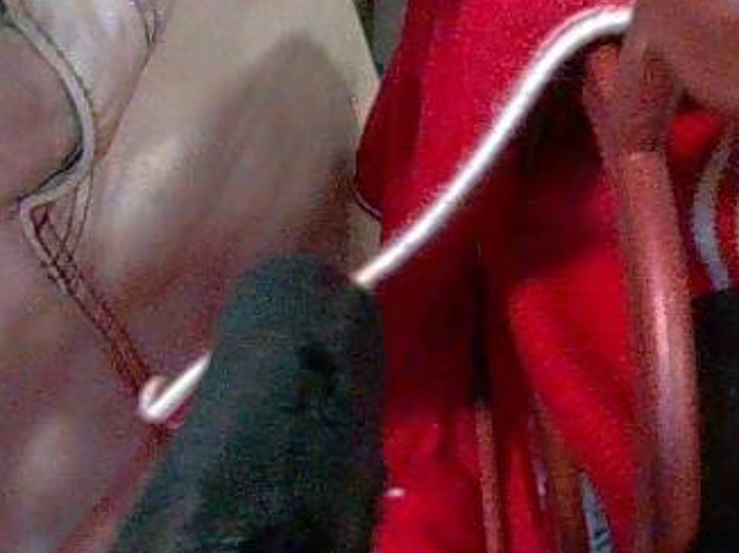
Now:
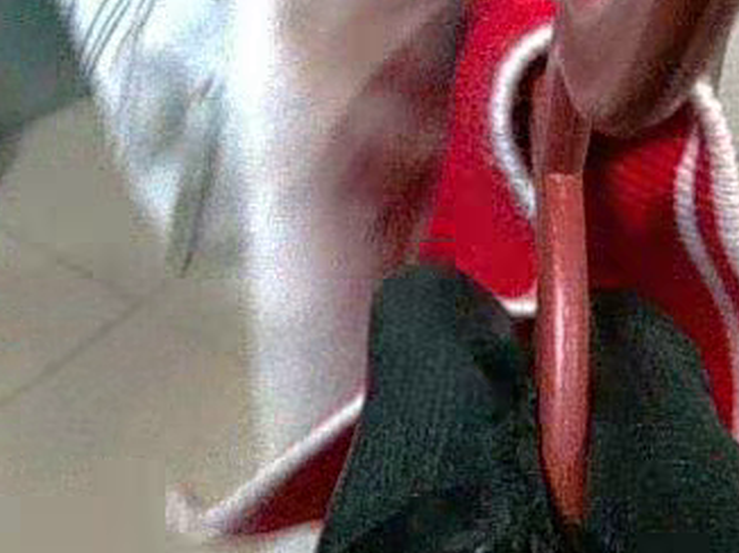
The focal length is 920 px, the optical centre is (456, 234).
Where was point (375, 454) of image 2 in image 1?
on the gripper
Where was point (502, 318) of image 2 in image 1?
on the gripper
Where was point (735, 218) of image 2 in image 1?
moved
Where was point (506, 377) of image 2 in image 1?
on the gripper
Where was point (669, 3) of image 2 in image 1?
on the gripper
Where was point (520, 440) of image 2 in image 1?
on the gripper
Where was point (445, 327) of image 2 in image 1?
on the gripper
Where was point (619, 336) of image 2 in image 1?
on the gripper
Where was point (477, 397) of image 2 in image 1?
on the gripper
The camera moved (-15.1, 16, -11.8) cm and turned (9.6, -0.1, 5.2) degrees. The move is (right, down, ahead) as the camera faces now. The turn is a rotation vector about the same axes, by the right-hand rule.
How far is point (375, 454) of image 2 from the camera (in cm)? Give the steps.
In image 1: it moves with the camera, so can't triangulate
Depth: about 6.6 cm
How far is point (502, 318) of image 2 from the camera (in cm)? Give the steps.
In image 1: it moves with the camera, so can't triangulate
Depth: about 8.1 cm
